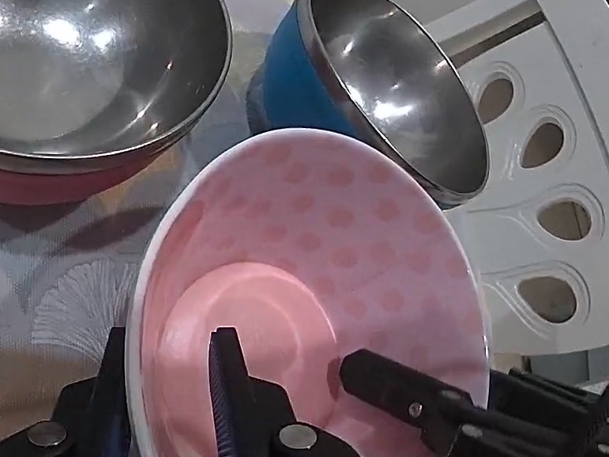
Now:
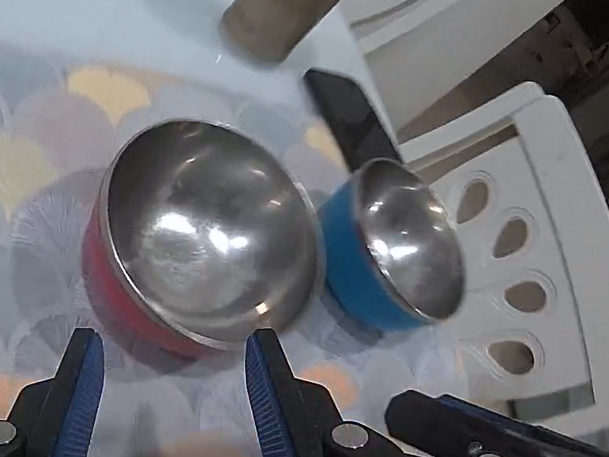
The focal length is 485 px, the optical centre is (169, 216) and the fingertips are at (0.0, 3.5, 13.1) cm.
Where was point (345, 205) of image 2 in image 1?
[293, 28]
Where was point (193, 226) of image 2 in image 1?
[28, 17]
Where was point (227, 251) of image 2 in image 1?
[77, 49]
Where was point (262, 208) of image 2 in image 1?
out of view
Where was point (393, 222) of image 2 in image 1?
[375, 70]
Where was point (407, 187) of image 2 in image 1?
[381, 16]
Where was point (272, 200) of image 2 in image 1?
out of view
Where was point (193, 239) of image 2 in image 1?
[27, 35]
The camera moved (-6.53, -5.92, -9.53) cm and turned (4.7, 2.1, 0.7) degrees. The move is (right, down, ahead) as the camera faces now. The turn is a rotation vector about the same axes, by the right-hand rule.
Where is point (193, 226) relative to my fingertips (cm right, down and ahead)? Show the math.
In image 1: (28, 17)
Lens distortion: large, but it mostly cancels out here
Corrected for the turn = (28, 17) rotated by (-4.7, -2.1, -0.7) degrees = (11, 62)
Shift in x = 11 − 193 = -182 px
Pixels from centre = 11 − 169 = -158 px
Depth = (focal length × move right − pixels from centre × move ahead) ÷ shift = (485 × (-6.53) − (-158) × (-9.53)) ÷ (-182) = (-3167.05 − 1505.74) ÷ (-182) = -4672.79 ÷ (-182) = 25.7 cm
Right of the camera = (x − centre x) × depth ÷ focal length = (193 − 169) × 25.7 ÷ 485 = 1.3 cm
Down from the camera = (y − centre y) × depth ÷ focal length = (226 − 216) × 25.7 ÷ 485 = 0.5 cm
From the fingertips = (right, down, depth) − fingertips = (1.3, 0.5, 25.7) − (0.0, 3.5, 13.1) = (1.3, -3.0, 12.6) cm
Between the fingers? no
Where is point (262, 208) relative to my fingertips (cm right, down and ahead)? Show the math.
In image 1: out of view, so can't triangulate
Depth ≈ 25.9 cm
Right of the camera = (x − centre x) × depth ÷ focal length = (262 − 169) × 25.9 ÷ 485 = 5.0 cm
Down from the camera = (y − centre y) × depth ÷ focal length = (208 − 216) × 25.9 ÷ 485 = -0.4 cm
From the fingertips = (right, down, depth) − fingertips = (5.0, -0.4, 25.9) − (0.0, 3.5, 13.1) = (5.0, -3.9, 12.8) cm
Between the fingers? no
